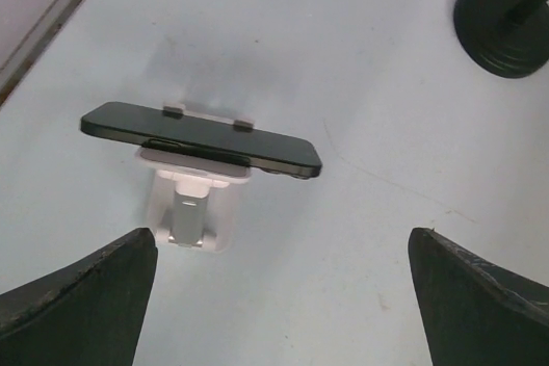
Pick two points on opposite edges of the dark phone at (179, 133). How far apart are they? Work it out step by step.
Actual size ≈ 14.5 cm
Endpoints: (85, 115), (321, 162)
Size in pixels = √((321 - 85)² + (162 - 115)²) = 241 px
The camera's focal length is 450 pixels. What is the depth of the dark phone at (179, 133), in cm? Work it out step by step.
Depth = focal length · actual size / size in pixels = 450 · 14.5 / 241 = 27.1 cm
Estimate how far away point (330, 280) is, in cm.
36.5
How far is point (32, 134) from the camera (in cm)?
34.7
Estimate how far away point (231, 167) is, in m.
0.264
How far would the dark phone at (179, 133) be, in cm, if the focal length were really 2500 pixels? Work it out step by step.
Depth = focal length · actual size / size in pixels = 2500 · 14.5 / 241 = 150.4 cm
